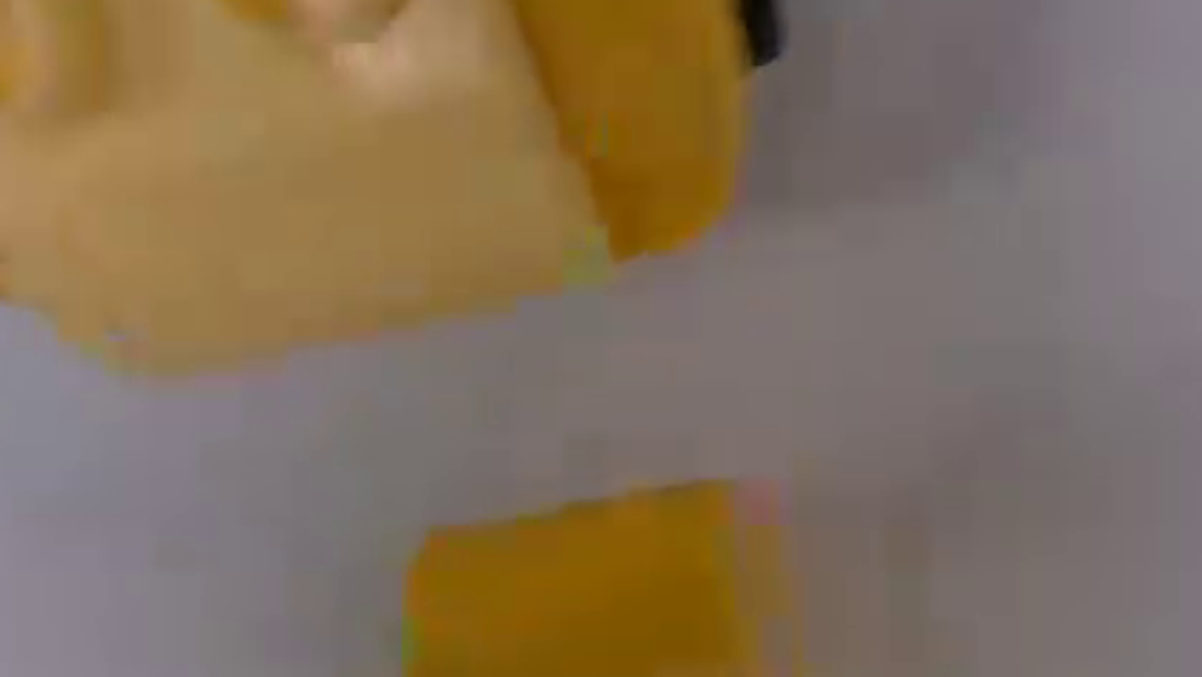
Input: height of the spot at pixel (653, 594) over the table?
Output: 1.5 cm
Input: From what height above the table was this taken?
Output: 9.9 cm
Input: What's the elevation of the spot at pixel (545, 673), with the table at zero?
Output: 2.0 cm
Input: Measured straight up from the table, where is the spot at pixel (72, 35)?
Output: 4.0 cm
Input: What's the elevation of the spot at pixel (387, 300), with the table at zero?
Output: 3.0 cm
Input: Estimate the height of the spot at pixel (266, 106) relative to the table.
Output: 3.8 cm
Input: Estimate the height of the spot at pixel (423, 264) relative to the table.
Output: 3.1 cm
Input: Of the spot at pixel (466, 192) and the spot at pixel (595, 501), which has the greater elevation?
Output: the spot at pixel (466, 192)
